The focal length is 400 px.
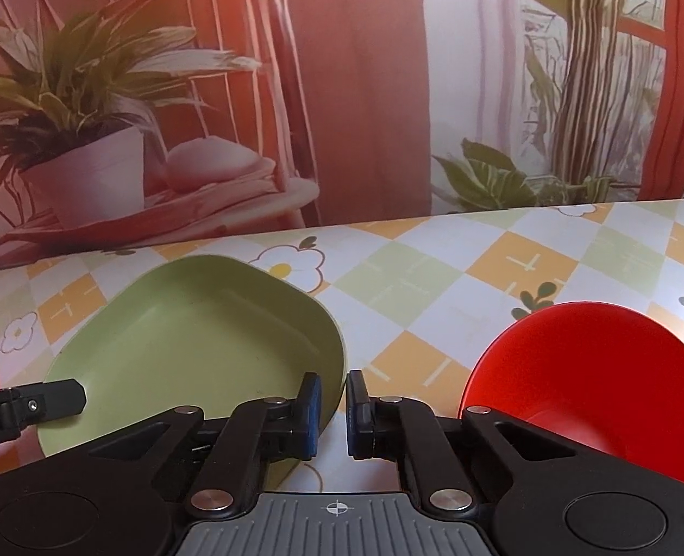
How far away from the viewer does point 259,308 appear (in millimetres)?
196

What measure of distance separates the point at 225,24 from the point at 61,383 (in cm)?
27.2

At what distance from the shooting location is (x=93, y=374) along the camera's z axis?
17.3cm

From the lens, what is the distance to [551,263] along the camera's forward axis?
0.24 metres

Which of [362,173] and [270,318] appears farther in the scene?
[362,173]

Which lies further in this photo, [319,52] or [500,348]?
[319,52]

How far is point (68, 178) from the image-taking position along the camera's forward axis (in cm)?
32.7

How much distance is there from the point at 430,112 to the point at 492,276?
189 mm

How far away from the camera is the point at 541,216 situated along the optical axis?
0.909 ft

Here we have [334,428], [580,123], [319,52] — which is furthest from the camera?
[580,123]

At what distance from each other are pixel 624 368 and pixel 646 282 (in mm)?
107

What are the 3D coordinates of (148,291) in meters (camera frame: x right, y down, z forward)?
(-0.103, 0.007, 0.200)

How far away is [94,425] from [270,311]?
10.5 cm

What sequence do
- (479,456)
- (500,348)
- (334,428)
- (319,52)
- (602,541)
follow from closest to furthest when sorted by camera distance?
1. (602,541)
2. (479,456)
3. (500,348)
4. (334,428)
5. (319,52)

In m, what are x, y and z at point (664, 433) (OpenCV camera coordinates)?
(0.141, 0.067, 0.126)

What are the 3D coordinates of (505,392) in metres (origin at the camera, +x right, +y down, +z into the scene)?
(0.066, 0.046, 0.151)

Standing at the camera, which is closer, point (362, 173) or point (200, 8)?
point (200, 8)

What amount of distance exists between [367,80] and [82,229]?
320mm

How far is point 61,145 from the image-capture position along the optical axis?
0.30m

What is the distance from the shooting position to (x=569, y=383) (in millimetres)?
160

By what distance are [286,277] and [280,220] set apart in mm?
161

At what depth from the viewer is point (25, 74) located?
0.770ft

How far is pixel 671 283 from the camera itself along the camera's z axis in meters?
0.21
